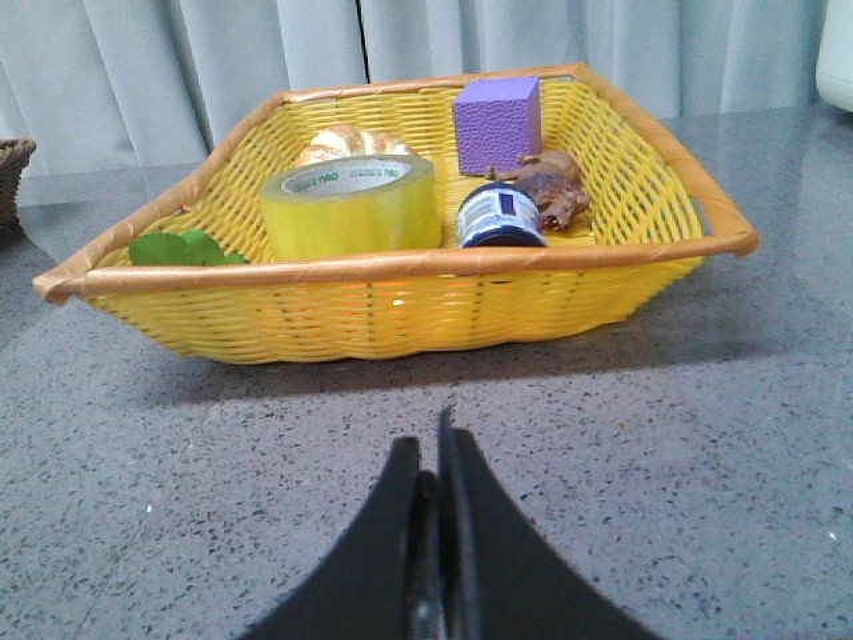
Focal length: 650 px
Input: From where this photo was taken, how far away is the purple block located at (497, 123)? Roughly is fine. Don't use digits.
Output: fifty-one centimetres
Input: How far ahead of the fingertips, in the direction they point, is the blue label located at (500, 219)? Roughly is fine. Don't use digits.
Output: twenty-one centimetres
Input: the move, not forward, that aims the claw at the purple block located at (497, 123)? Roughly is fine. Don't use digits.
Output: right five centimetres and up two centimetres
Input: Where's the blue label located at (500, 219) relative to the claw, left or right?
Output: right
